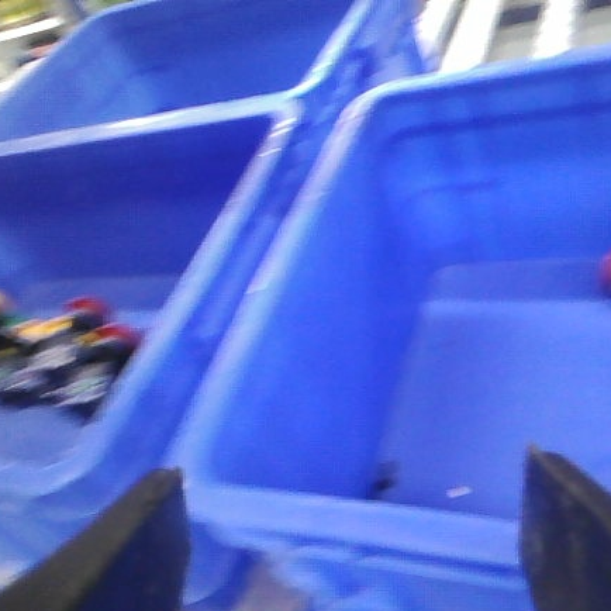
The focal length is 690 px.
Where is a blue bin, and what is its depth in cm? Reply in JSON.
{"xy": [144, 59], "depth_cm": 89.4}
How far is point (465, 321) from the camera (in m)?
0.512
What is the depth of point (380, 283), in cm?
46.5
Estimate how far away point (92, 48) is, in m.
0.861
